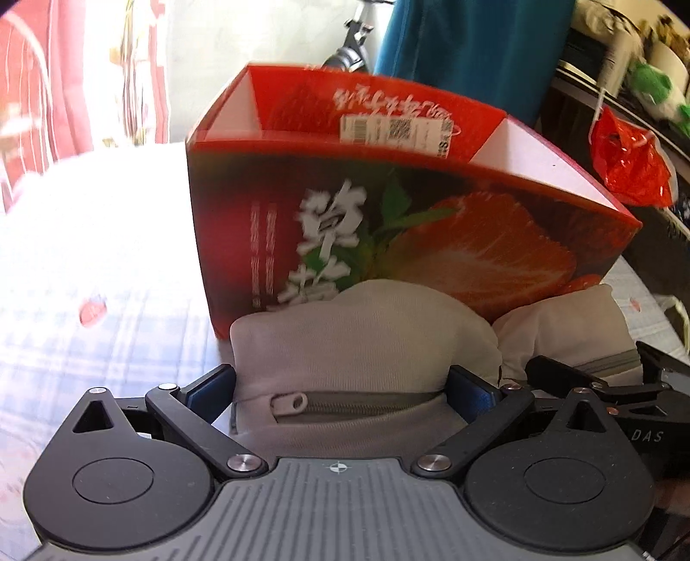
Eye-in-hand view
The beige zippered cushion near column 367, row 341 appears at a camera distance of 5.2 in.
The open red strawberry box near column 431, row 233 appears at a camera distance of 5.8 in.
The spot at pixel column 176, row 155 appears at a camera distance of 14.6 in.
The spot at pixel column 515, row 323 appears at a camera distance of 7.3 in.
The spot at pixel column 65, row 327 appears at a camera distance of 6.6 in.
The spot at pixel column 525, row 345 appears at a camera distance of 6.7 in.
